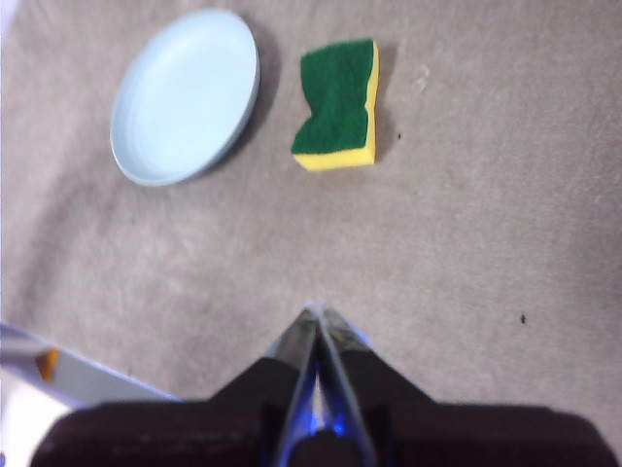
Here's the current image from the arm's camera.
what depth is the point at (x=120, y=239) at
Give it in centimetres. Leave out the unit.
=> 47.7
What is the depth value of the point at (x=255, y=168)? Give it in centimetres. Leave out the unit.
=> 41.5
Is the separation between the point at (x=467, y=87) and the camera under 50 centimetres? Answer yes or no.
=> Yes.
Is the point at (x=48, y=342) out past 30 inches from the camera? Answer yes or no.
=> No.
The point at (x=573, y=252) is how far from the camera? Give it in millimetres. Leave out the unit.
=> 277
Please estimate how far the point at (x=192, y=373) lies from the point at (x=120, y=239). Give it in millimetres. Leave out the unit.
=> 179
